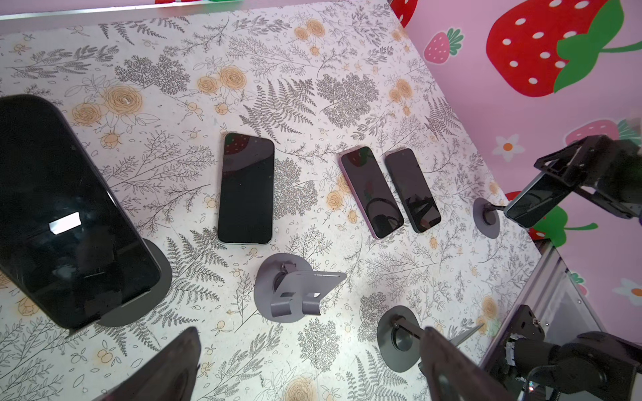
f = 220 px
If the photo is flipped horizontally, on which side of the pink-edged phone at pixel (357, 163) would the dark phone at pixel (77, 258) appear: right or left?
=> right
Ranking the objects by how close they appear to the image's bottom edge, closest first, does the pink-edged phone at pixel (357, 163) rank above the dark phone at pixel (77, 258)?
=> no
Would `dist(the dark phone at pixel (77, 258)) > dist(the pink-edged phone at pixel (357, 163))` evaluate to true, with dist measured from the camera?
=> no
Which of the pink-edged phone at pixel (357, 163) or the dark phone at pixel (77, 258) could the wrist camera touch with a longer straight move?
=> the pink-edged phone
